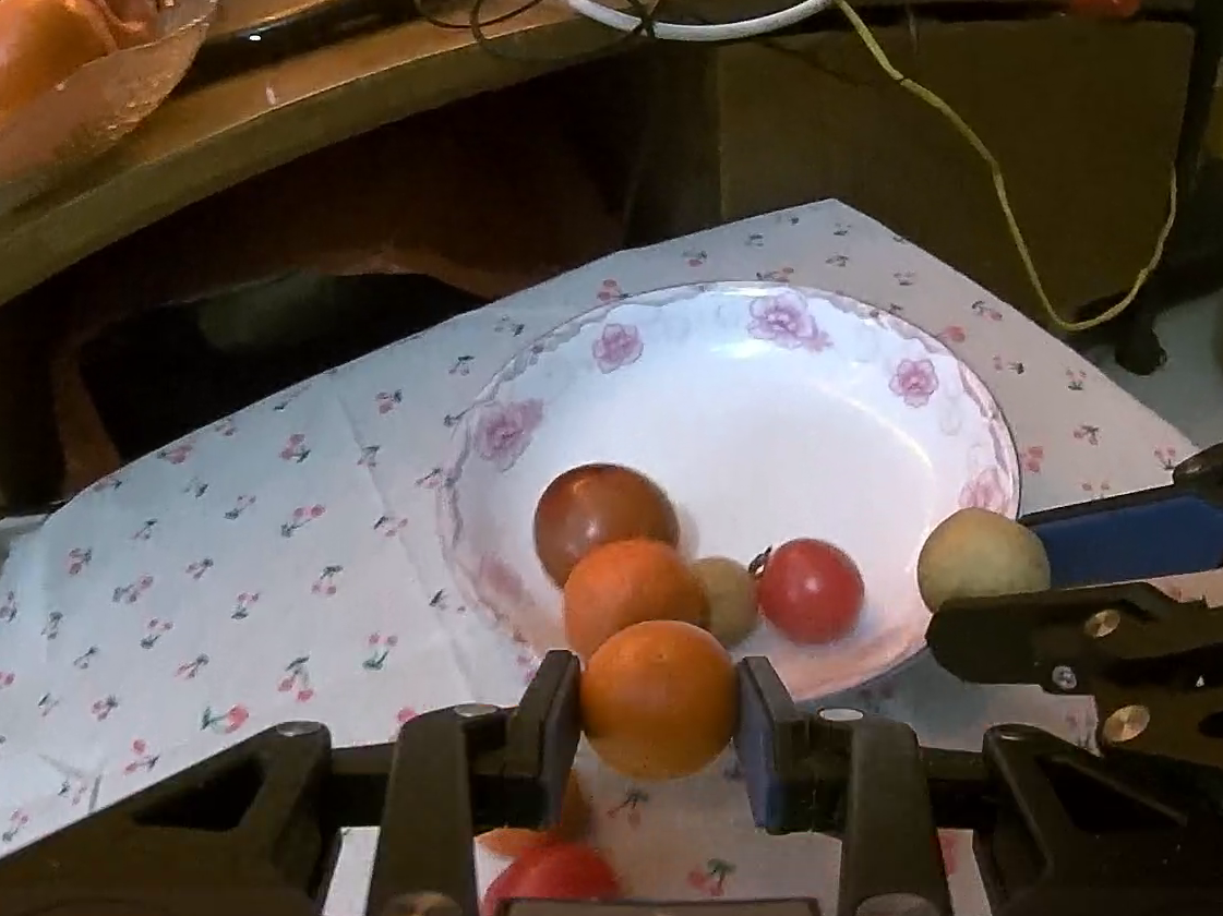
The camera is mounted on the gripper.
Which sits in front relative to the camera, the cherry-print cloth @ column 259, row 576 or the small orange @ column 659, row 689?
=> small orange
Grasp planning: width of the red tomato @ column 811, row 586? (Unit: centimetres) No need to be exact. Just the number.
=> 3
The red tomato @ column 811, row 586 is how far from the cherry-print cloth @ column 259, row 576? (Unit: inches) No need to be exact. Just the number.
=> 8
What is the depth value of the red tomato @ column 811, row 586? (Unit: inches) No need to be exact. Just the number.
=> 8
